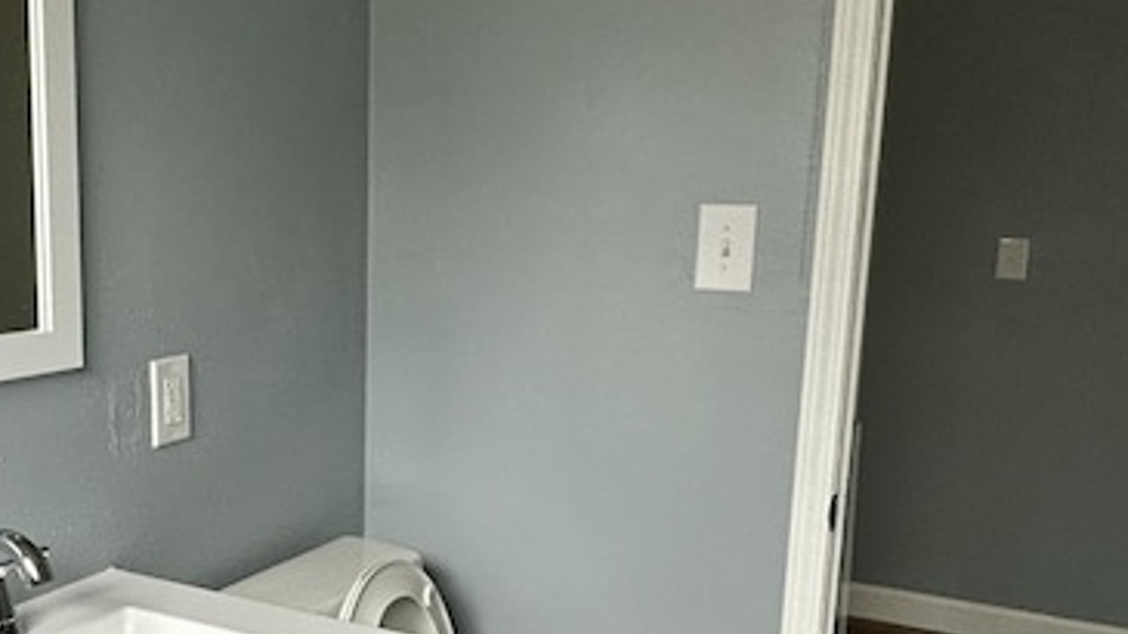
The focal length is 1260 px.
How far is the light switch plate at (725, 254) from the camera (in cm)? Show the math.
Edges: (725, 203), (725, 293)
Physical span ≈ 13.8 cm
Apparent span = 293 − 203 = 90 px
Depth = focal length × physical span / apparent span = 1260 × 13.8 / 90 = 193.2 cm
